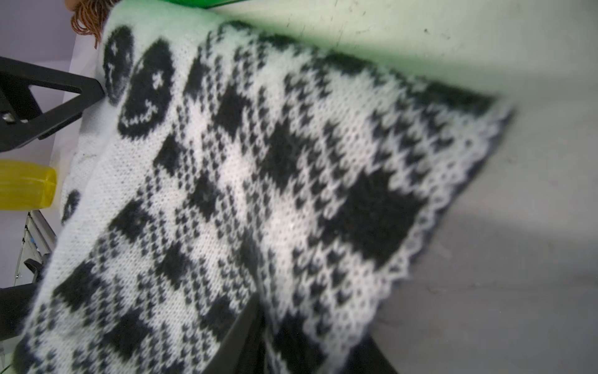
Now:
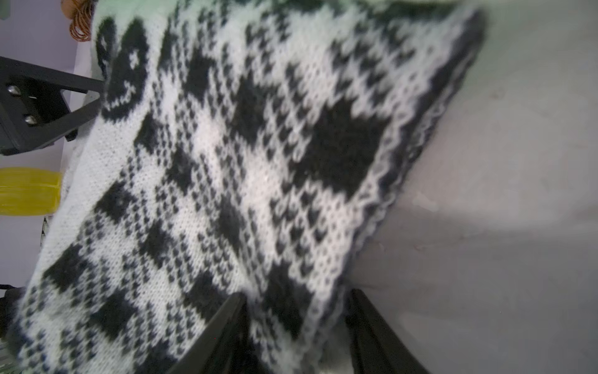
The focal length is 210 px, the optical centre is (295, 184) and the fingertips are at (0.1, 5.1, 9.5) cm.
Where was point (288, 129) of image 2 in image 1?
[321, 185]
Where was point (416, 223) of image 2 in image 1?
[431, 267]
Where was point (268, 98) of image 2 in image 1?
[304, 150]
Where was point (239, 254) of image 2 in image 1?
[261, 285]
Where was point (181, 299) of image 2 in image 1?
[197, 321]
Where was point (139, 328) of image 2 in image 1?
[153, 348]
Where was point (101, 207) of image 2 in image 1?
[116, 225]
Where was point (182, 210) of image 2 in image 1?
[203, 235]
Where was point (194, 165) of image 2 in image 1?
[219, 194]
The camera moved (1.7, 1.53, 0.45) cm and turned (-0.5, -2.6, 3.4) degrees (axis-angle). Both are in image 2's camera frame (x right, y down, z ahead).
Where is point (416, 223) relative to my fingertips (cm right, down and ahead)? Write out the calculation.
In image 1: (431, 267)
Lens distortion: small, but non-square pixels can throw off triangulation
Depth ≈ 8.8 cm
Right of the camera = (x − centre x) × depth / focal length = (416 − 295) × 8.8 / 210 = 5.1 cm
Down from the camera = (y − centre y) × depth / focal length = (223 − 184) × 8.8 / 210 = 1.6 cm
From the fingertips = (right, down, depth) − fingertips = (5.1, 1.6, 8.8) − (0.1, 5.1, 9.5) = (5.0, -3.5, -0.7) cm
If I closed now, would that point be between the fingertips? no
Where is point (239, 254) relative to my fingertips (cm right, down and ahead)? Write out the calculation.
In image 1: (261, 285)
Lens distortion: small
Without the rotation = (261, 285) rotated by (0.5, 2.6, -3.4) degrees = (277, 284)
Parallax in x = 277 − 239 = 38 px
Pixels from centre = 277 − 295 = -18 px
Depth = (focal length × move right − pixels from centre × move ahead) / parallax = (210 × 1.7 − (-18) × 0.45) / 38 = (357 − (-8.1)) / 38 = 365.1 / 38 = 9.6 cm
Right of the camera ≈ -2.6 cm
Down from the camera ≈ 3.0 cm
From the fingertips = (right, down, depth) − fingertips = (-2.6, 3.0, 9.6) − (0.1, 5.1, 9.5) = (-2.7, -2.1, 0.1) cm
If I closed now, would that point be between the fingertips? no
